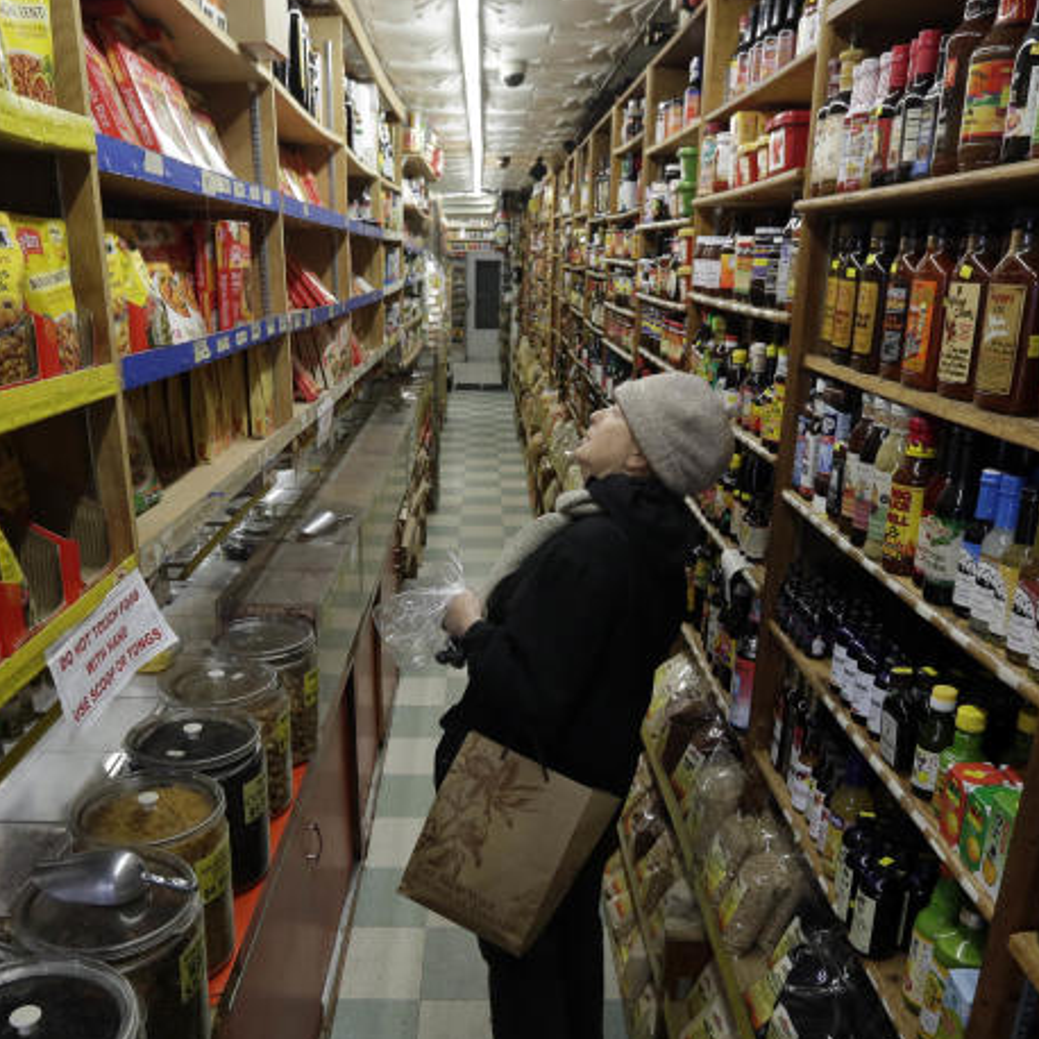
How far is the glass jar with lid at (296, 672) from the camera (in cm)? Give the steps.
Edges: (225, 623), (313, 753)
Physical span ~ 40.0 cm
Span in pixels = sqrt((313 - 225)**2 + (753 - 623)**2) = 157 px
Focal length ~ 920 px
Depth = focal length * physical span / span in pixels = 920 * 40.0 / 157 = 234.4 cm
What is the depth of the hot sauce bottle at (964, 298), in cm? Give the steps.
Edges: (982, 220), (948, 397)
Physical span ~ 30.0 cm
Span in pixels = sqrt((982 - 948)**2 + (397 - 220)**2) = 180 px
Depth = focal length * physical span / span in pixels = 920 * 30.0 / 180 = 153.3 cm
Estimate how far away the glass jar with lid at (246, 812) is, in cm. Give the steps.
Edges: (134, 727), (262, 879)
Physical span ~ 37.5 cm
Span in pixels = sqrt((262 - 134)**2 + (879 - 727)**2) = 199 px
Depth = focal length * physical span / span in pixels = 920 * 37.5 / 199 = 173.4 cm
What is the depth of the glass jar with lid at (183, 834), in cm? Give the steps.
Edges: (75, 803), (234, 952)
Physical span ~ 35.3 cm
Span in pixels = sqrt((234 - 75)**2 + (952 - 803)**2) = 218 px
Depth = focal length * physical span / span in pixels = 920 * 35.3 / 218 = 149.0 cm
